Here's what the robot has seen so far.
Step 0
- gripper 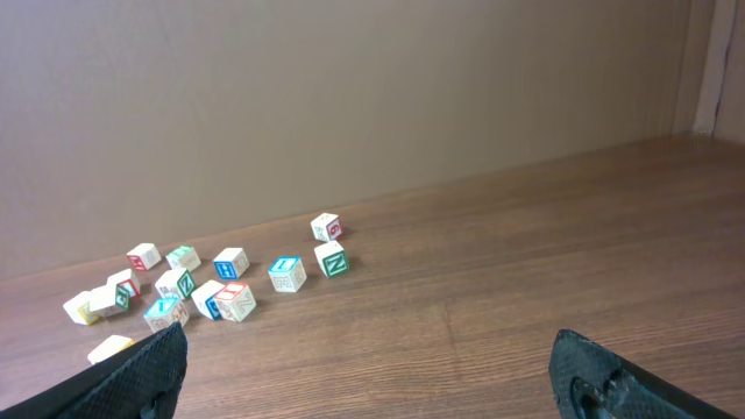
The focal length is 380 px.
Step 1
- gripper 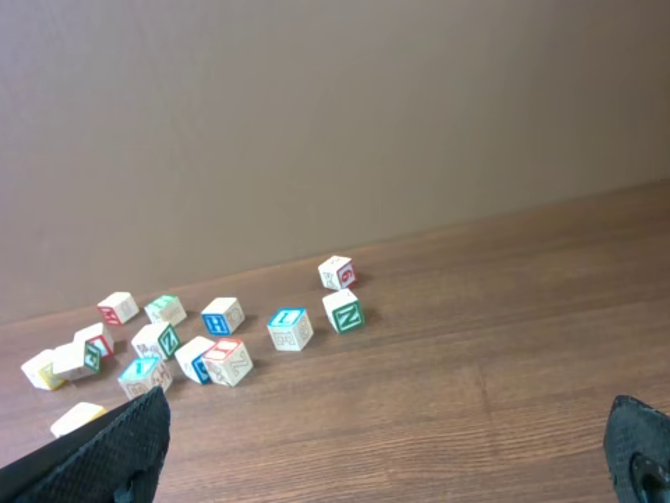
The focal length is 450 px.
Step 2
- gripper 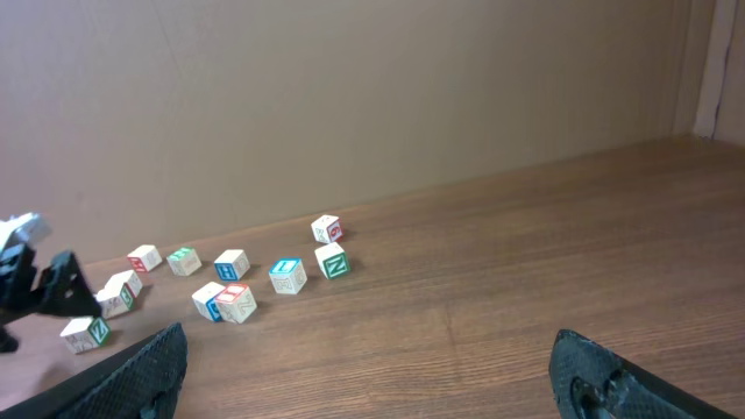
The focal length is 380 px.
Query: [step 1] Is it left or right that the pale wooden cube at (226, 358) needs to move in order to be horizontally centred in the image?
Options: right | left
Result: right
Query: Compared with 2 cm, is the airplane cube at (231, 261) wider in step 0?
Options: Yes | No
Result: Yes
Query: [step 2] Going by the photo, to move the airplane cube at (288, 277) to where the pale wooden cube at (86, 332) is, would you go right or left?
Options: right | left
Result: left
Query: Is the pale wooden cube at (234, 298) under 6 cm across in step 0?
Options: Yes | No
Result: Yes
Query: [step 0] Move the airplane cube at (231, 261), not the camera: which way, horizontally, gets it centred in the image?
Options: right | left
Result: right
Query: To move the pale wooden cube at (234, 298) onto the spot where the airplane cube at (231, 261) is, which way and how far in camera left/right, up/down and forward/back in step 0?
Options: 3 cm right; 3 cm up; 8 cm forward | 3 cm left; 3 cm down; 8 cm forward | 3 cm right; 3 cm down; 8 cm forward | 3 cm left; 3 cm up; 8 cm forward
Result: 3 cm left; 3 cm up; 8 cm forward
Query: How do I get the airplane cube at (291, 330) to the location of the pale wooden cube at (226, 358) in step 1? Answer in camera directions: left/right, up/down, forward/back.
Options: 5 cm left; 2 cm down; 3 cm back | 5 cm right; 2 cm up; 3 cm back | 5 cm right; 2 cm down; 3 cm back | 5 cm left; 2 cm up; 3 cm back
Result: 5 cm left; 2 cm down; 3 cm back
